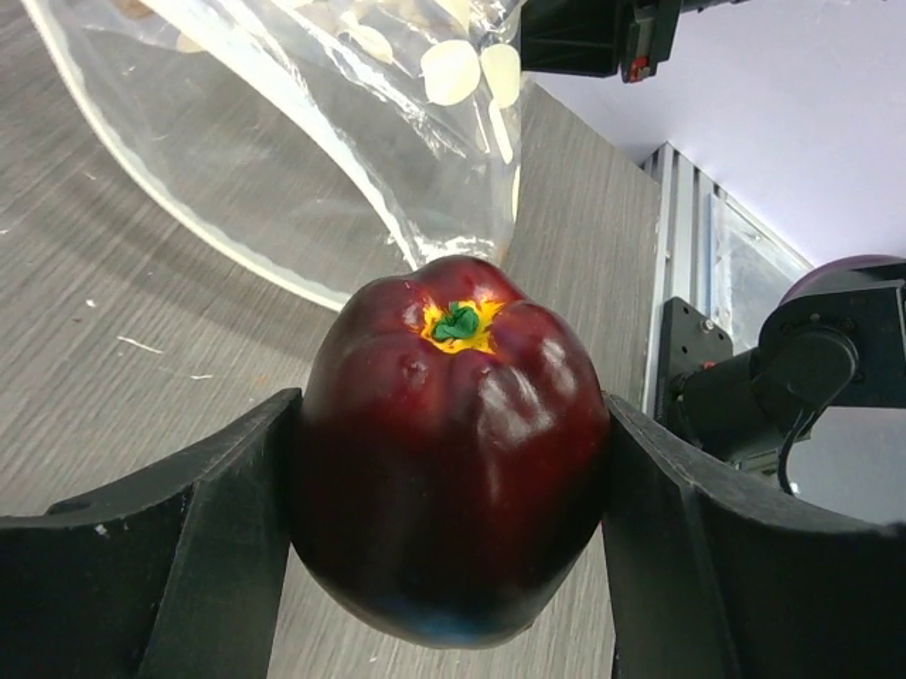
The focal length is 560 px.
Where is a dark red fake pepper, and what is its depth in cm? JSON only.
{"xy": [453, 446], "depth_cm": 9.5}
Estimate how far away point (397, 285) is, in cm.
11.4
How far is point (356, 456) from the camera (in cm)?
10.1
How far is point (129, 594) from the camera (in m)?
0.066
